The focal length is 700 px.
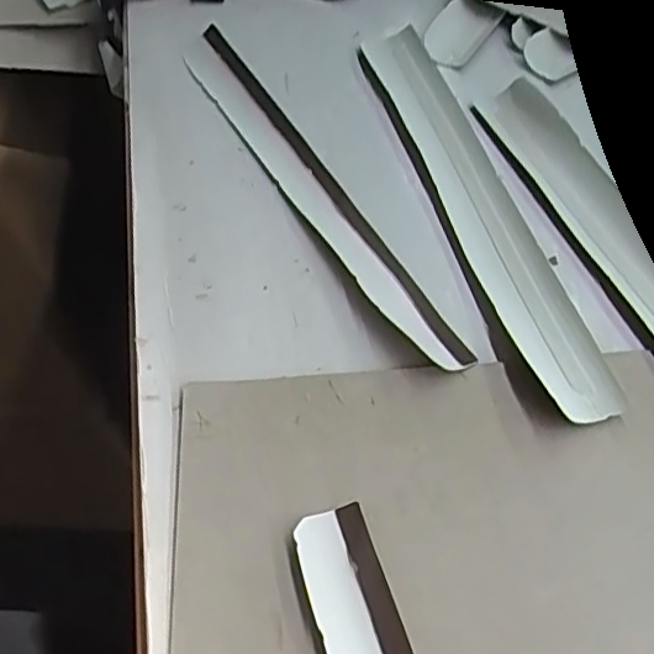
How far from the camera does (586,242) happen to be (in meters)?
0.31

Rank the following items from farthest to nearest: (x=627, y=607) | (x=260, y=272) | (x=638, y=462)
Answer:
(x=260, y=272) > (x=638, y=462) > (x=627, y=607)

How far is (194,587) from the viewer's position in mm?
227

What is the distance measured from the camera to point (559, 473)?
0.25 metres

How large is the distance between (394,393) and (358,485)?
0.04 m

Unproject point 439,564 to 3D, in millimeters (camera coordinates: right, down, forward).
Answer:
(38, 79, 233)

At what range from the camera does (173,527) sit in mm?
238

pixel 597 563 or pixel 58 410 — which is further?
pixel 58 410

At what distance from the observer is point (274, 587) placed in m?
0.23

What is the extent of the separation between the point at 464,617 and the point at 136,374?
0.15 meters

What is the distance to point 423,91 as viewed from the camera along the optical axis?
37.0 cm

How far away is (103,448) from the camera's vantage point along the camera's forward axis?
0.78 meters

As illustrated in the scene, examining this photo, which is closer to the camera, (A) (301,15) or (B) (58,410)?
(A) (301,15)

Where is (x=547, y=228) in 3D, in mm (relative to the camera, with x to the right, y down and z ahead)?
(100, -44, 316)

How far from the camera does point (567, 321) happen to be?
28.6 centimetres

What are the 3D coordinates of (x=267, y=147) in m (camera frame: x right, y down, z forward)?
(-0.029, -0.088, 0.343)

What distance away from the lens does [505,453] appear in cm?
25.4

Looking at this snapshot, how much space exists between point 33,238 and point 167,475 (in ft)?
1.18

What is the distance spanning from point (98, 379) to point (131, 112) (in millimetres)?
384

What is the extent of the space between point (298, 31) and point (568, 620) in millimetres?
332

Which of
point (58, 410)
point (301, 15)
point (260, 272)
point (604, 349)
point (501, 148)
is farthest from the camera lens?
point (58, 410)

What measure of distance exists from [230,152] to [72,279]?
0.958 feet
